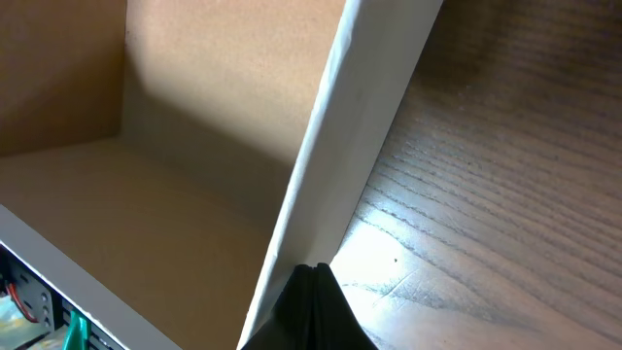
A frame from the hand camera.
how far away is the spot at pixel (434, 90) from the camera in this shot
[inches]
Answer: 5.4 in
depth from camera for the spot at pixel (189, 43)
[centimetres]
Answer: 18.5 cm
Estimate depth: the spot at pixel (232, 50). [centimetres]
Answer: 17.3 cm
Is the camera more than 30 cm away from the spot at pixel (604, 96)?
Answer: no
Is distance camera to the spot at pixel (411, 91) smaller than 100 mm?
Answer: no
